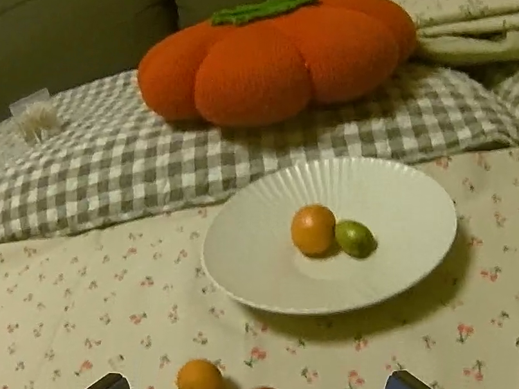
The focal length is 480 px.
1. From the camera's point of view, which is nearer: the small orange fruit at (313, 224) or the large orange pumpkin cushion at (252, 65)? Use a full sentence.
Comparing the small orange fruit at (313, 224) and the large orange pumpkin cushion at (252, 65), the smaller distance from the camera belongs to the small orange fruit.
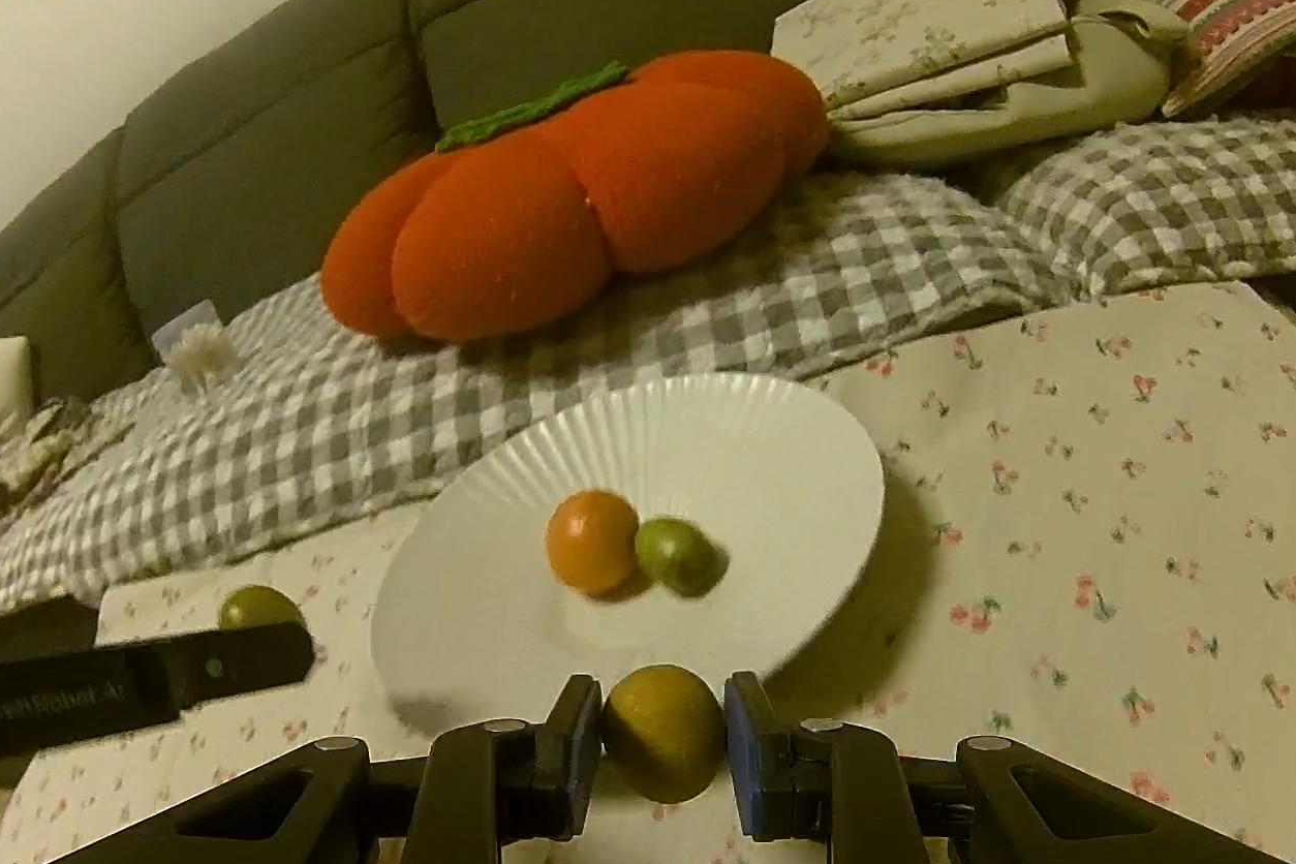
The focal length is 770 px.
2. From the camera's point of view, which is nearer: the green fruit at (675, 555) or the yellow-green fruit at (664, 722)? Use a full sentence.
Comparing the green fruit at (675, 555) and the yellow-green fruit at (664, 722), the smaller distance from the camera belongs to the yellow-green fruit.
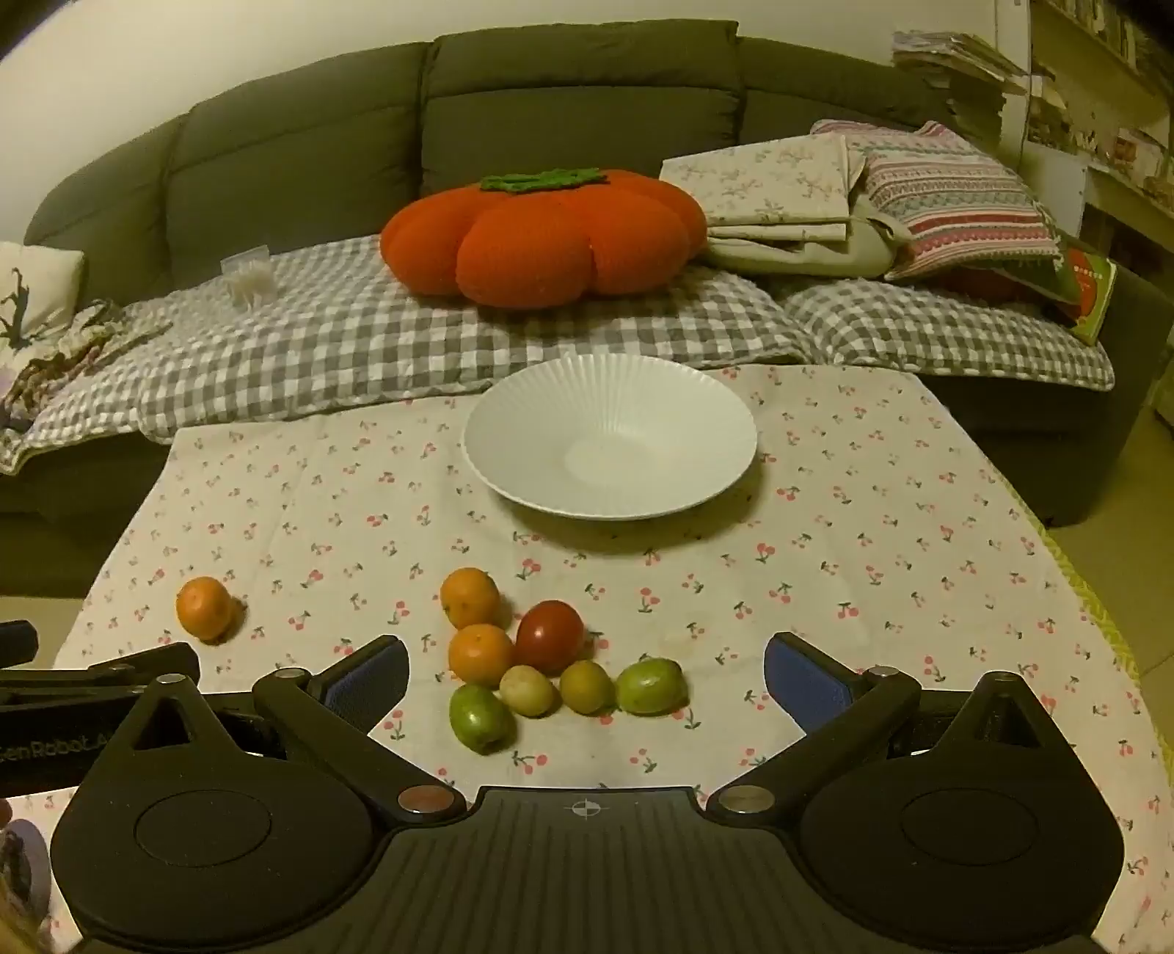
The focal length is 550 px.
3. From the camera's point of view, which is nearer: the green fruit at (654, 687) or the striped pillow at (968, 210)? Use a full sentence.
Comparing the green fruit at (654, 687) and the striped pillow at (968, 210), the smaller distance from the camera belongs to the green fruit.
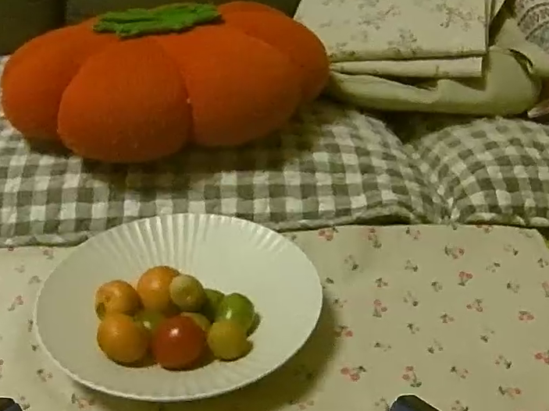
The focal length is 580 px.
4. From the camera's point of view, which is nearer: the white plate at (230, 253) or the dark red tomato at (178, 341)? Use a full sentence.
Comparing the white plate at (230, 253) and the dark red tomato at (178, 341), the smaller distance from the camera belongs to the dark red tomato.
